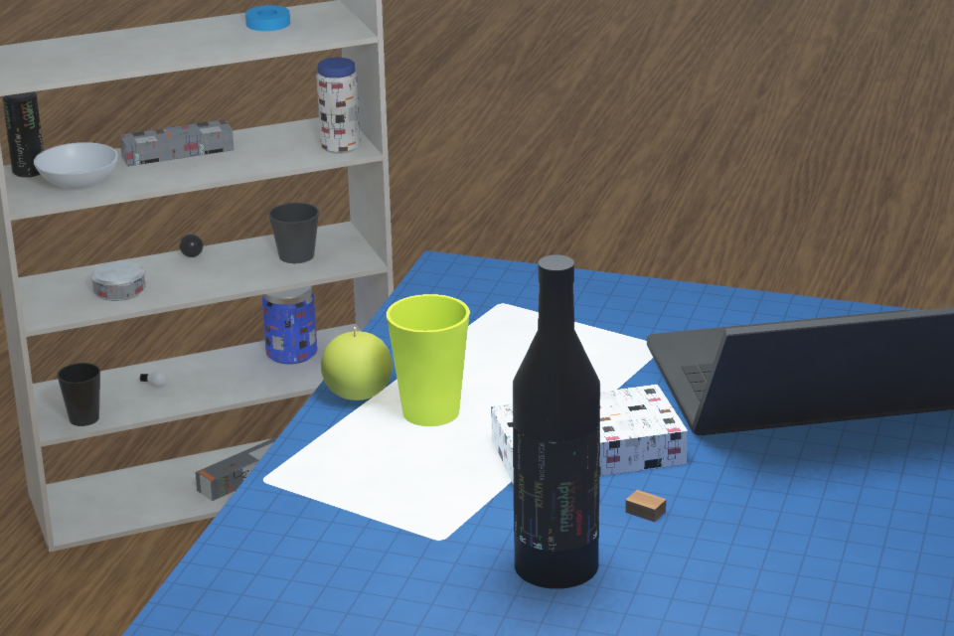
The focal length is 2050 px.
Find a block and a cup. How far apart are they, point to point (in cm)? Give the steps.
Block: at (645, 506), depth ≈ 189.8 cm
Cup: at (429, 356), depth ≈ 201.6 cm
Difference across the image ≈ 24.5 cm
Depth difference = 201.6 − 189.8 = 11.8 cm
Distance = √(difference across the image² + depth difference²) = √(24.5² + 11.8²) = 27.2 cm
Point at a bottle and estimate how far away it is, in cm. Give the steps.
Position in the image: (556, 443)
Opposite edges: (513, 421), (599, 421)
Size in pixels = 599 − 513 = 86 px
Actual size ≈ 7.4 cm
Depth = focal length × actual size ÷ size in pixels = 2050 × 7.4 ÷ 86 = 176.4 cm
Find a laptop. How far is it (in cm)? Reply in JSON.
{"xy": [809, 370], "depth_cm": 195.7}
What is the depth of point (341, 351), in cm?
208.0
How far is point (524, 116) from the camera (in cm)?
510.8
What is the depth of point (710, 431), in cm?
203.6
